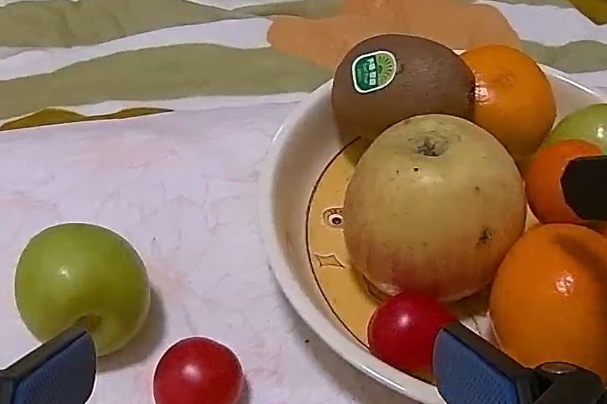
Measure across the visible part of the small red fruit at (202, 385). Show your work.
Real size ≈ 3.3 cm
Edge pixels: (154, 399), (244, 373)
Size in the image = sqrt((244 - 154)^2 + (399 - 373)^2) = 94 px
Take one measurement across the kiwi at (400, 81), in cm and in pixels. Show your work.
Real size ≈ 6.2 cm
Edge pixels: (331, 97), (468, 67)
Size in the image = sqrt((468 - 331)^2 + (97 - 67)^2) = 140 px
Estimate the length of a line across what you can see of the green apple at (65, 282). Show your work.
Real size ≈ 5.5 cm
Edge pixels: (14, 269), (152, 304)
Size in the image = sqrt((152 - 14)^2 + (304 - 269)^2) = 142 px
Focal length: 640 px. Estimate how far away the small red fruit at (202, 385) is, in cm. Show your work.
Depth = focal length * real size / size in the image = 640 * 3.3 / 94 = 22.5 cm
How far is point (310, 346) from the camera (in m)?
0.25
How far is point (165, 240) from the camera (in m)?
0.29
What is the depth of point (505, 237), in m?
0.22
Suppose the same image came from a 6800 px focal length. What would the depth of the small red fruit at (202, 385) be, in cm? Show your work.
Depth = focal length * real size / size in the image = 6800 * 3.3 / 94 = 238.7 cm
